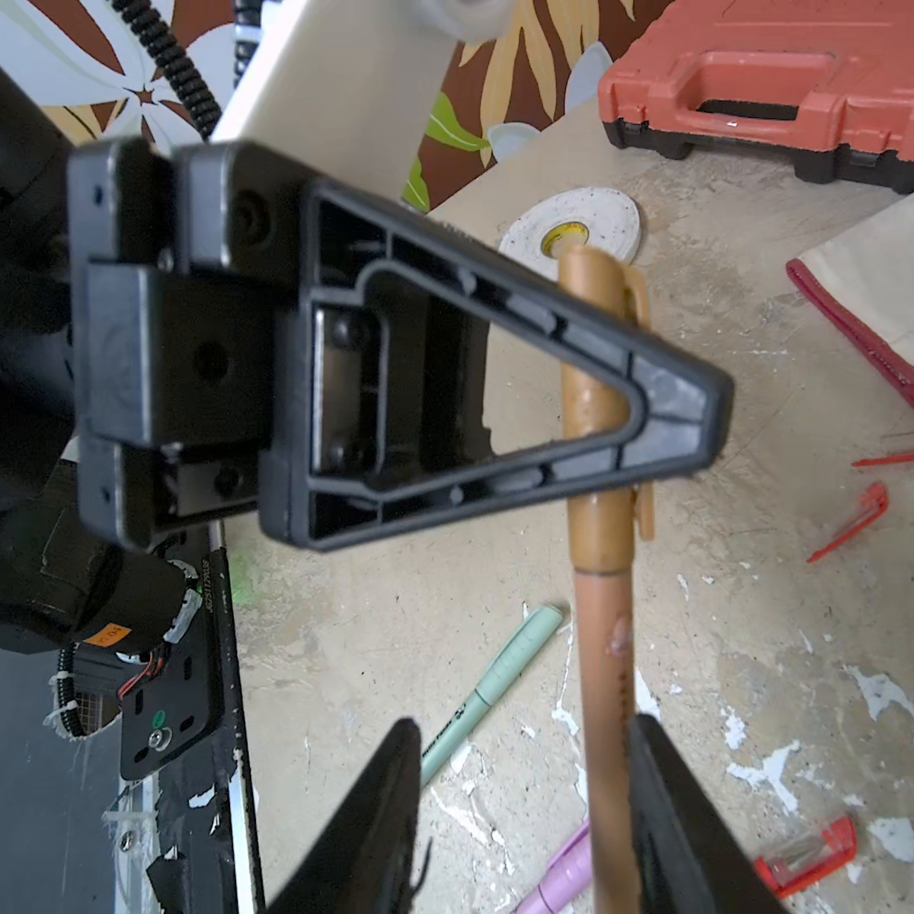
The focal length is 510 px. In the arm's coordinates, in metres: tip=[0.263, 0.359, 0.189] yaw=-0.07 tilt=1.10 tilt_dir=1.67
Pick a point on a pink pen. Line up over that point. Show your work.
Pink pen: pixel (567, 877)
Where the gripper would land: (644, 802)
Offset right in the image ≈ -0.035 m
Offset up in the image ≈ -0.026 m
Image right, in the arm's axes = (cos(yaw), sin(yaw)) = (cos(-0.07), sin(-0.07)) = (0.998, -0.070)
Image up, in the arm's axes = (-sin(yaw), cos(yaw)) = (0.070, 0.998)
Move = offset right × image right + offset up × image up = -0.035 × (0.998, -0.070) + (-0.026) × (0.070, 0.998) = (-0.037, -0.023) m
New position = tip + move = (0.263, 0.359) + (-0.037, -0.023) = (0.226, 0.336) m
Length of the move = √((-0.037)² + (-0.023)²) = 0.044 m
Lined up before the move (within 0.02 m)? 0.044 ≥ 0.02, so no
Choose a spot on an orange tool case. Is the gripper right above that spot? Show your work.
Orange tool case: pixel (851, 84)
Where the gripper would land: (644, 802)
Offset right in the image ≈ 0.187 m
Offset up in the image ≈ 0.353 m
Image right, in the arm's axes = (cos(yaw), sin(yaw)) = (cos(-0.07), sin(-0.07)) = (0.998, -0.070)
Image up, in the arm's axes = (-sin(yaw), cos(yaw)) = (0.070, 0.998)
Move = offset right × image right + offset up × image up = 0.187 × (0.998, -0.070) + 0.353 × (0.070, 0.998) = (0.211, 0.339) m
New position = tip + move = (0.263, 0.359) + (0.211, 0.339) = (0.474, 0.698) m
Length of the move = √(0.211² + 0.339²) = 0.399 m
Lined up (within 0.02 m)? 0.399 ≥ 0.02, so no
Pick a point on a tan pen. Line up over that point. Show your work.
Tan pen: pixel (597, 280)
Where the gripper would land: (644, 802)
Offset right in the image ≈ 0.029 m, ignoring height (the point only appears left of the landing spot because of the viewpoint)
Offset up in the image ≈ 0.064 m
Image right, in the arm's axes = (cos(yaw), sin(yaw)) = (cos(-0.07), sin(-0.07)) = (0.998, -0.070)
Image up, in the arm's axes = (-sin(yaw), cos(yaw)) = (0.070, 0.998)
Move = offset right × image right + offset up × image up = 0.029 × (0.998, -0.070) + 0.064 × (0.070, 0.998) = (0.033, 0.062) m
New position = tip + move = (0.263, 0.359) + (0.033, 0.062) = (0.296, 0.421) m
Length of the move = √(0.033² + 0.062²) = 0.070 m
Lined up before the move (within 0.02 m)? 0.070 ≥ 0.02, so no
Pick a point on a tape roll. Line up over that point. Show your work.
Tape roll: pixel (587, 214)
Where the gripper would land: (644, 802)
Offset right in the image ≈ 0.009 m, ignoring height (the point only appears left of the landing spot because of the viewpoint)
Offset up in the image ≈ 0.386 m
Image right, in the arm's axes = (cos(yaw), sin(yaw)) = (cos(-0.07), sin(-0.07)) = (0.998, -0.070)
Image up, in the arm's axes = (-sin(yaw), cos(yaw)) = (0.070, 0.998)
Move = offset right × image right + offset up × image up = 0.009 × (0.998, -0.070) + 0.386 × (0.070, 0.998) = (0.036, 0.385) m
New position = tip + move = (0.263, 0.359) + (0.036, 0.385) = (0.299, 0.744) m
Length of the move = √(0.036² + 0.385²) = 0.387 m
Lined up before the move (within 0.02 m)? 0.387 ≥ 0.02, so no
